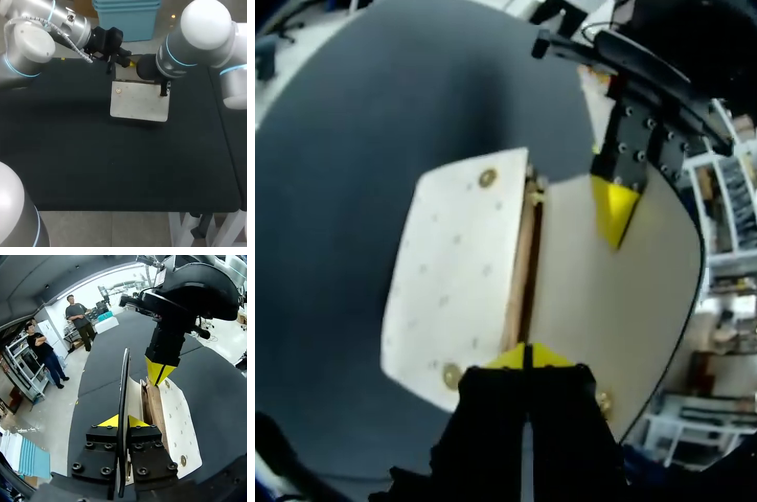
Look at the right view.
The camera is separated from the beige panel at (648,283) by 0.086 meters.
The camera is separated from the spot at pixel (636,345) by 0.083 meters.
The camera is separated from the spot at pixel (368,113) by 0.222 meters.
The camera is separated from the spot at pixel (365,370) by 0.187 meters.
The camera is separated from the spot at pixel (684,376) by 2.644 meters.
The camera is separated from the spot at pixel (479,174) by 0.181 meters.
